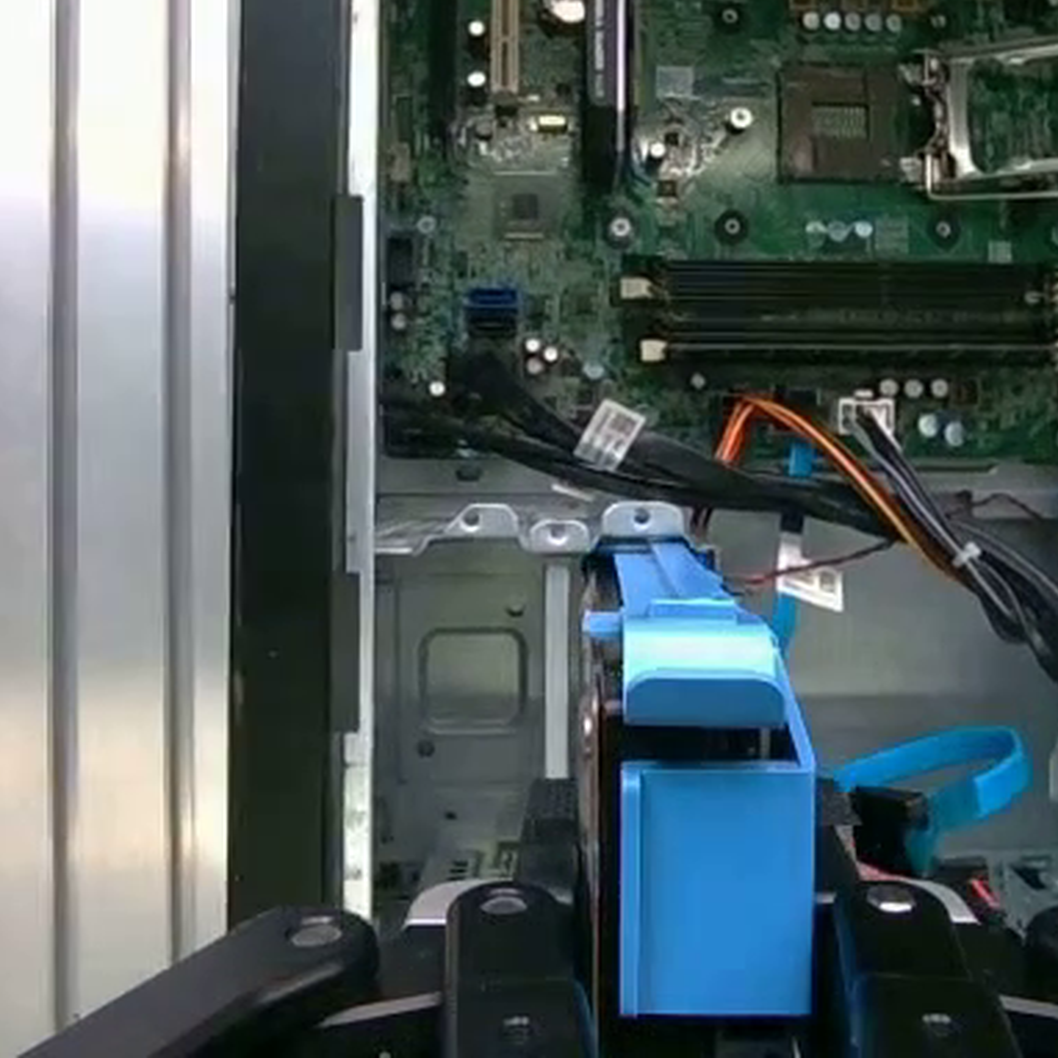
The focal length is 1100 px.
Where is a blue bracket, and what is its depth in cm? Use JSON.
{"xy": [718, 835], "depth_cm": 11.6}
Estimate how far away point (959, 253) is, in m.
0.385
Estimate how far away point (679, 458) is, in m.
0.309
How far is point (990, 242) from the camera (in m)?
0.386
